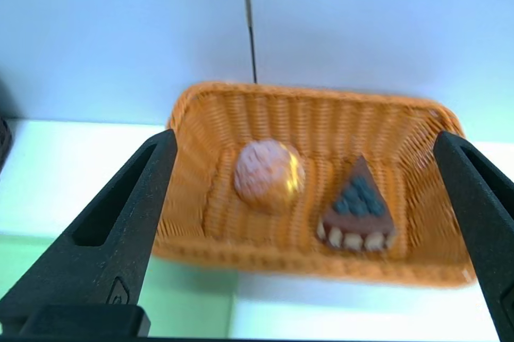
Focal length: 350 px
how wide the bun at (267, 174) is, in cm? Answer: 7.3cm
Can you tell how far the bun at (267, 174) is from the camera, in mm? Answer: 340mm
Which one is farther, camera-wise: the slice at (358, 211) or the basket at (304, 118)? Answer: the basket
